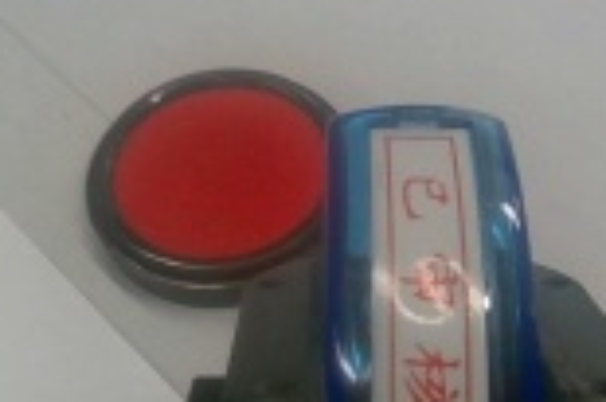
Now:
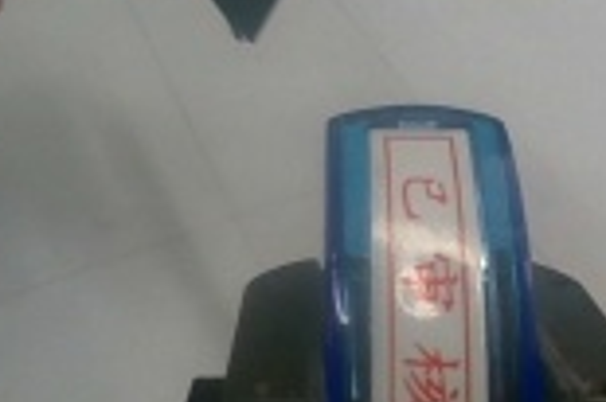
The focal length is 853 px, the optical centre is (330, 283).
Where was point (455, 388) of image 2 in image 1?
moved
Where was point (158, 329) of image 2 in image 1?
out of view
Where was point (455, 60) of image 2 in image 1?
out of view
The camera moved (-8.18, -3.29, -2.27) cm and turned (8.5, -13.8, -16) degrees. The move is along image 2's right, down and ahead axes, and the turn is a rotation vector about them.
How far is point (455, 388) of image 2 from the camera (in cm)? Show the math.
Same point in image 1: it moved, so can't triangulate
Estimated depth ~ 8.8 cm
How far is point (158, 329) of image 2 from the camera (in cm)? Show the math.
Same point in image 1: out of view, so can't triangulate
Estimated depth ~ 29.4 cm
